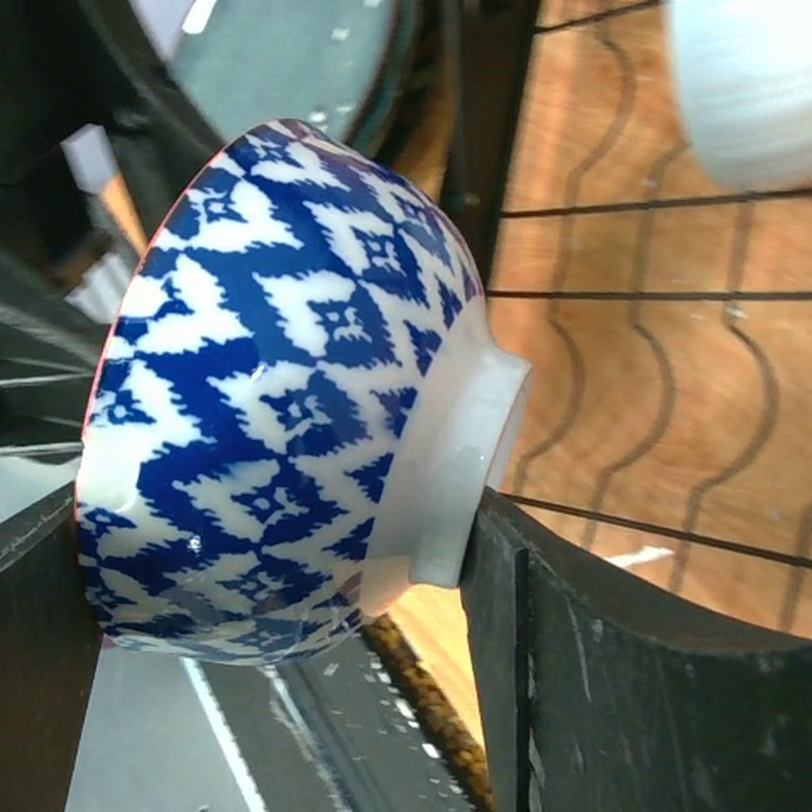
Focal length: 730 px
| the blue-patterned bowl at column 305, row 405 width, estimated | 2.6 in |
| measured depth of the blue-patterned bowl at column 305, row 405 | 4.3 in |
